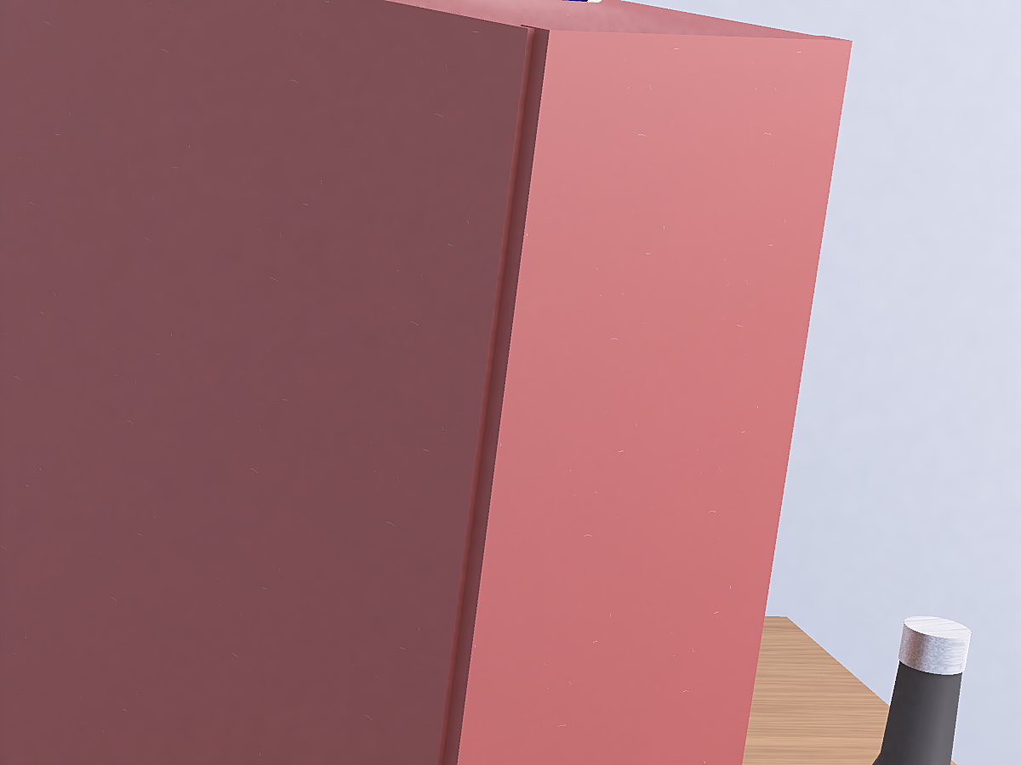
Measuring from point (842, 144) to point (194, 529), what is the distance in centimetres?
298.7

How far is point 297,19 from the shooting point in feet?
2.96

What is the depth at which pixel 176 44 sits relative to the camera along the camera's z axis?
94.9 cm

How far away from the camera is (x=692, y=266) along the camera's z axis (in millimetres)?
916

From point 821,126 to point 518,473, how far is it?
19.3 cm

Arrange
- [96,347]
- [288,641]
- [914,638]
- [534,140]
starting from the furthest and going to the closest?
[914,638]
[96,347]
[288,641]
[534,140]

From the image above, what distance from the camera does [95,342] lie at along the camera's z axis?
99.7 centimetres

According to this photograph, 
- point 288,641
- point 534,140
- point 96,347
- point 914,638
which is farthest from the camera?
point 914,638

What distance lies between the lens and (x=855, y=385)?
3.89 metres

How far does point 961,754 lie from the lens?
151.82 inches

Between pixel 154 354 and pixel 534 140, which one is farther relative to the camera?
pixel 154 354

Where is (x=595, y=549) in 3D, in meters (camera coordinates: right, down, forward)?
(0.031, 0.061, 0.913)

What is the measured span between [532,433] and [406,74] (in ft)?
0.44

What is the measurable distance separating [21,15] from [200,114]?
11.6cm

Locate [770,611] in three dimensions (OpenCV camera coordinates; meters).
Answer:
(0.419, 0.369, 4.019)

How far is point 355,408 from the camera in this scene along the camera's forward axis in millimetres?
899

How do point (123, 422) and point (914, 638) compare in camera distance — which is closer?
point (123, 422)

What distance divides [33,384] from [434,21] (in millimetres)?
270

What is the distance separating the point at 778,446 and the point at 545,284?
0.17 metres

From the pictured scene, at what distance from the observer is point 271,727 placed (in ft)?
3.10

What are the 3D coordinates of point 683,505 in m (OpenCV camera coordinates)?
(0.066, 0.047, 0.948)

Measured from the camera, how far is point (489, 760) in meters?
0.90
